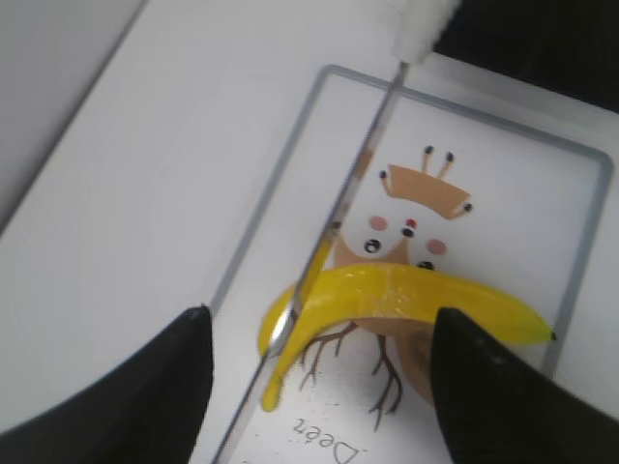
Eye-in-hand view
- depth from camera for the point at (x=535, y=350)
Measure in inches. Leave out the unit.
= 12.1
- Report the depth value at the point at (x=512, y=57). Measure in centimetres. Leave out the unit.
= 36.2
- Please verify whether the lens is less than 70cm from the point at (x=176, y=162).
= yes
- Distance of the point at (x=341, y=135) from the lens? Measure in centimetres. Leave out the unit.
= 36.6
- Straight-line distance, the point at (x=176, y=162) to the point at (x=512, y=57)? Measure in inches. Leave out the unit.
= 10.7
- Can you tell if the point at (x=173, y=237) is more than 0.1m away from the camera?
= yes
